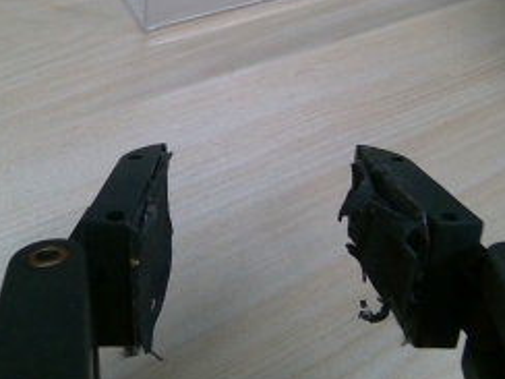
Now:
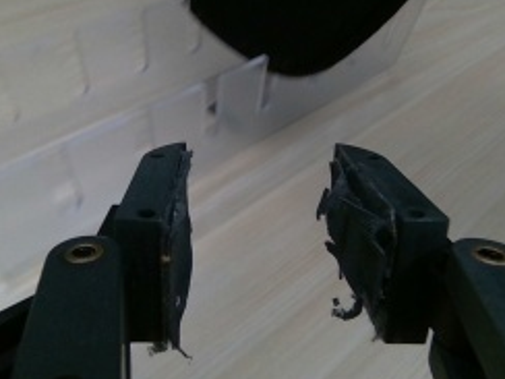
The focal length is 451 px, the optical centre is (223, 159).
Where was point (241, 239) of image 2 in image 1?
[387, 48]
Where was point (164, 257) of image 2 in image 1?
on the gripper
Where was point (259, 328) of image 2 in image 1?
[406, 128]
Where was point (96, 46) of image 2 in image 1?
out of view
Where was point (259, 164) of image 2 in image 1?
out of view
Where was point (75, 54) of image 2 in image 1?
out of view
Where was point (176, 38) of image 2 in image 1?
out of view
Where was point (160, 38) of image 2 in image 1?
out of view
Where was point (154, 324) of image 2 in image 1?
on the gripper
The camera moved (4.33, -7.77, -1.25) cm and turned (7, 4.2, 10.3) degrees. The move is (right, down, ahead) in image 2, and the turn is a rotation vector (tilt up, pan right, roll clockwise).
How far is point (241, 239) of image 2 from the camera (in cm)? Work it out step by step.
Match in image 1: (387, 48)
Lens distortion: small
With the camera's turn undone = (387, 48) rotated by (-7, -4.2, -10.3) degrees = (331, 83)
Shift in y = 83 - 239 = -156 px
Pixels from centre = 83 - 159 = -76 px
Depth = (focal length * move down - pixels from centre * move ahead) / shift = (451 * (-7.77) - (-76) * (-1.25)) / (-156) = (-3504.27 - 95) / (-156) = -3599.27 / (-156) = 23.1 cm
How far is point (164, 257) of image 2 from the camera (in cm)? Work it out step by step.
Match in image 1: it moves with the camera, so can't triangulate
Estimated depth ≈ 7.4 cm
